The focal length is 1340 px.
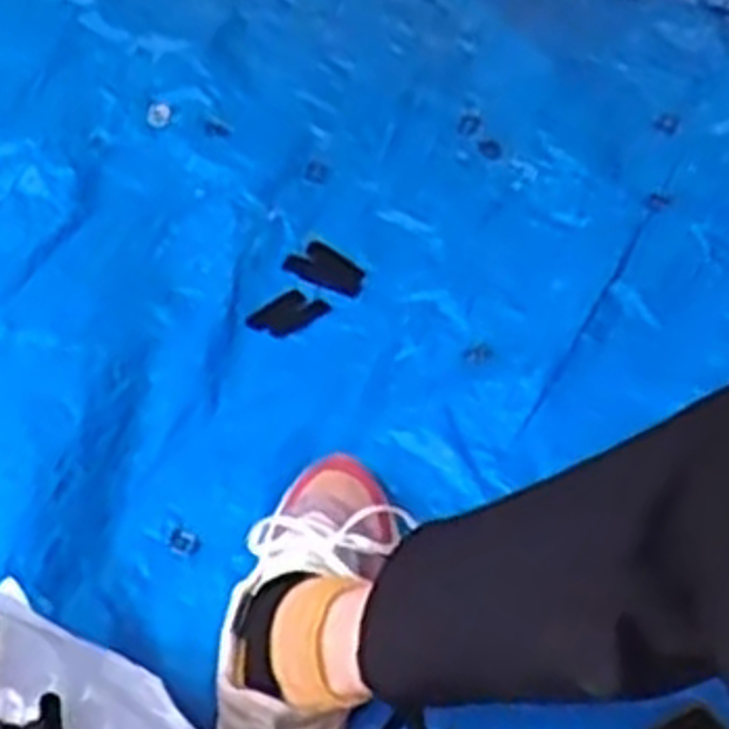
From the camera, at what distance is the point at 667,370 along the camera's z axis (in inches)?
42.43

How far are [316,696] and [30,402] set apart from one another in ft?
1.195

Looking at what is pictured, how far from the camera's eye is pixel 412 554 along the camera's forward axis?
73.6cm

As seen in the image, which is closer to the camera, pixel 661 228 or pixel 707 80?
pixel 661 228

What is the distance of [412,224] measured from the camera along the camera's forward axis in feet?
3.850

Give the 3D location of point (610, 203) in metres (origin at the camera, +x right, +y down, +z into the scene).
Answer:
(0.213, -0.139, 1.182)

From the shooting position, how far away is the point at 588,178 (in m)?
1.200

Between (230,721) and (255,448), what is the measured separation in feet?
0.841

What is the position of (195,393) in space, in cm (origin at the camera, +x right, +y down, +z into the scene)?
(-13.1, 2.3, 103.2)

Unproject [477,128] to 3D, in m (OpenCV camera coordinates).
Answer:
(0.104, -0.217, 1.254)

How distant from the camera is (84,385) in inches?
39.65

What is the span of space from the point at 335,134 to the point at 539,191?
19.7cm

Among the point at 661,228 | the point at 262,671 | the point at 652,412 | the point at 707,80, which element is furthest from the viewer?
the point at 707,80

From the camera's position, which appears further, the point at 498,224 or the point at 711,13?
the point at 711,13

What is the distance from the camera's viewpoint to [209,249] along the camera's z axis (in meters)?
1.132

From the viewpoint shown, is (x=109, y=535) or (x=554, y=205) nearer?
(x=109, y=535)

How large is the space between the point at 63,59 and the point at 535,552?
0.826 meters

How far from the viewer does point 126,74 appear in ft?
4.240

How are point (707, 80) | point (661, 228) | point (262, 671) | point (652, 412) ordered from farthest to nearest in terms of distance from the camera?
point (707, 80)
point (661, 228)
point (652, 412)
point (262, 671)

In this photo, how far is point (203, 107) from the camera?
4.214 ft

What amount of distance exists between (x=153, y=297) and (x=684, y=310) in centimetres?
43.2

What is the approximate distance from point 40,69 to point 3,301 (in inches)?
11.11

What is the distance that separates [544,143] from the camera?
1.227 meters
